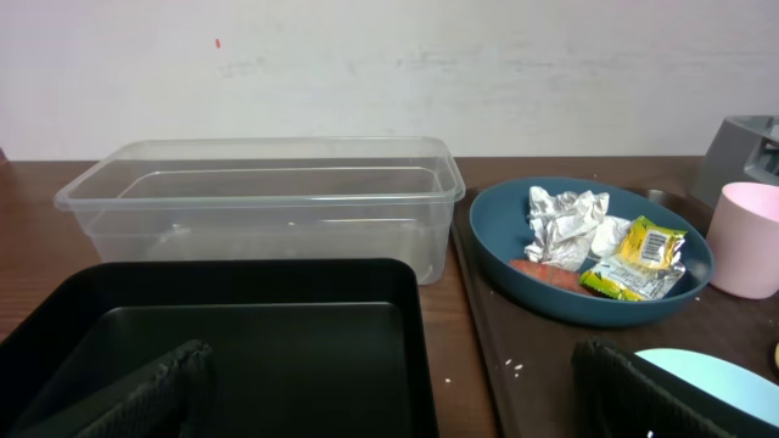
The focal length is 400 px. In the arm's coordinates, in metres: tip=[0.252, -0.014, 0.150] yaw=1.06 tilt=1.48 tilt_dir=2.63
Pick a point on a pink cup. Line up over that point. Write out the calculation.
Pink cup: pixel (743, 237)
Where the gripper would land: below the picture
Offset right in the picture ≈ 0.288 m
Offset up in the picture ≈ 0.202 m
Picture right, in the arm's axes = (cos(yaw), sin(yaw)) = (cos(1.06), sin(1.06)) = (0.489, 0.872)
Picture up, in the arm's axes = (-sin(yaw), cos(yaw)) = (-0.872, 0.489)
Move = offset right × picture right + offset up × picture up = 0.288 × (0.489, 0.872) + 0.202 × (-0.872, 0.489) = (-0.035, 0.350) m
New position = tip + move = (0.252, -0.014) + (-0.035, 0.350) = (0.217, 0.336) m
Distance to move = √((-0.035)² + 0.350²) = 0.352 m
Lined up before moving (within 0.02 m)? 0.352 ≥ 0.02, so no
